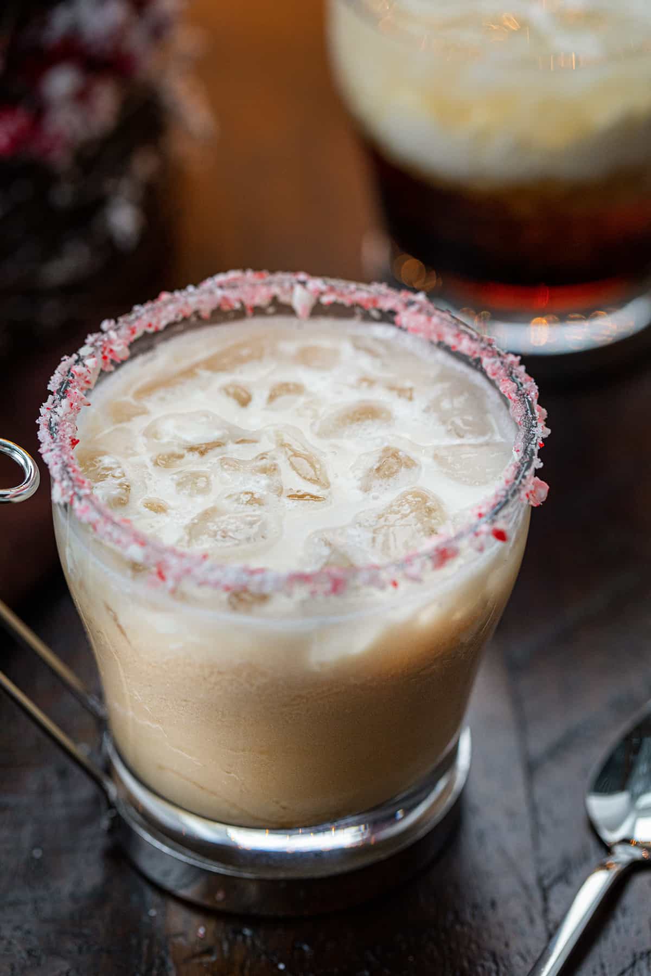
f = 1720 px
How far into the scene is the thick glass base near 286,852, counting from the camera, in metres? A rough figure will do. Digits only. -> 0.31
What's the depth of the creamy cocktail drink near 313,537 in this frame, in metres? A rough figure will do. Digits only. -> 0.28
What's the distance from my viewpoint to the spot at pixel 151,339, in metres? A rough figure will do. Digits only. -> 0.32
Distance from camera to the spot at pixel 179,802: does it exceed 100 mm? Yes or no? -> Yes.
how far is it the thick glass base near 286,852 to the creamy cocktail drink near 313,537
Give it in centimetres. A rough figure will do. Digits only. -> 7
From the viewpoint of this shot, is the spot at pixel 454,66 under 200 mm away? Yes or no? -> No.
